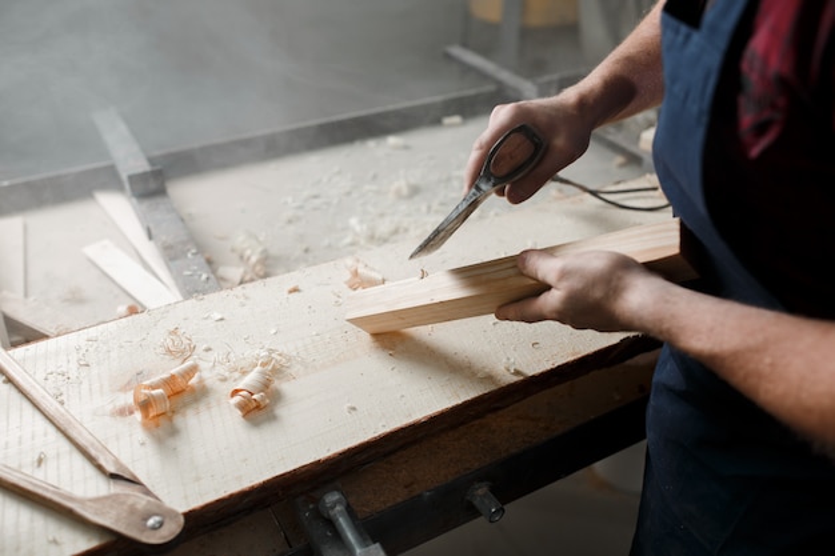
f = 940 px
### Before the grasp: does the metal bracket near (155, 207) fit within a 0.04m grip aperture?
no

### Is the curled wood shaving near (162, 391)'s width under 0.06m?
yes

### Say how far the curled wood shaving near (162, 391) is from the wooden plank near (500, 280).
~0.339m

